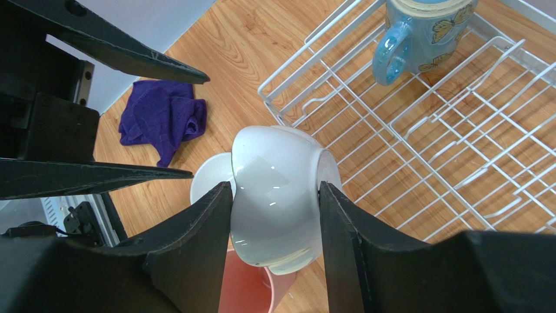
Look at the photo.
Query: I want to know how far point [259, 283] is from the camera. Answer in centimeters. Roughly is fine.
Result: Roughly 41 centimeters from the viewpoint.
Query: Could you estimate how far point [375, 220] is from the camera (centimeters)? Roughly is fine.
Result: Estimated at 9 centimeters.
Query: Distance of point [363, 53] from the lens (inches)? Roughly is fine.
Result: Depth: 17 inches.
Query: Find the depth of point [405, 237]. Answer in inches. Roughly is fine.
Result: I'd say 3 inches.
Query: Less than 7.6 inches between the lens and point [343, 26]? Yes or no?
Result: No.
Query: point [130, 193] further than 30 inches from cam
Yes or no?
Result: No.
